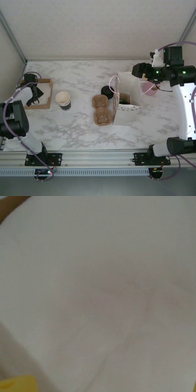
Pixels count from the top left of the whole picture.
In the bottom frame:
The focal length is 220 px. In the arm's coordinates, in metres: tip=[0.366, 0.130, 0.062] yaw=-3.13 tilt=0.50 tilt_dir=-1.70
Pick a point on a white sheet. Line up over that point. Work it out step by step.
White sheet: at (148, 299)
Going straight down, the gripper lands at: (112, 369)
Offset right in the image ≈ 0.020 m
Offset up in the image ≈ 0.042 m
Image right, in the arm's axes = (cos(yaw), sin(yaw)) = (cos(-3.13), sin(-3.13)) = (-1.000, -0.012)
Image up, in the arm's axes = (-sin(yaw), cos(yaw)) = (0.012, -1.000)
Move = offset right · image right + offset up · image up = 0.020 · (-1.000, -0.012) + 0.042 · (0.012, -1.000) = (-0.019, -0.042) m
Goal = tip + move = (0.366, 0.130) + (-0.019, -0.042) = (0.347, 0.088) m
Length of the move = √((-0.019)² + (-0.042)²) = 0.046 m
Lined up before the move (within 0.02 m)? 0.046 ≥ 0.02, so no
